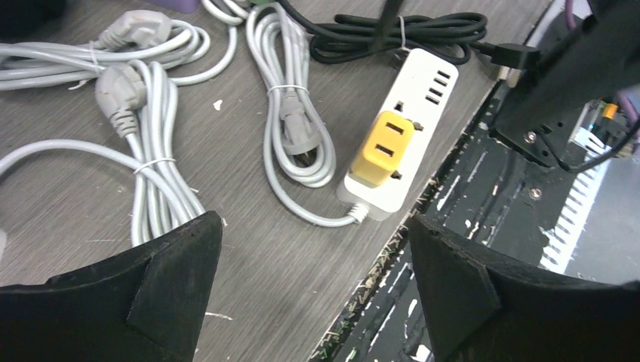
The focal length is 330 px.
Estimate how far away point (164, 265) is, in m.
0.09
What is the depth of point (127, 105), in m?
0.24
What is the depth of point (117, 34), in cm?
25.6
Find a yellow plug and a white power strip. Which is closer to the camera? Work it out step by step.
Yellow plug: pixel (374, 166), depth: about 21.3 cm
White power strip: pixel (416, 99), depth: about 28.1 cm
Comparison: 21.3 < 28.1
Closer: yellow plug
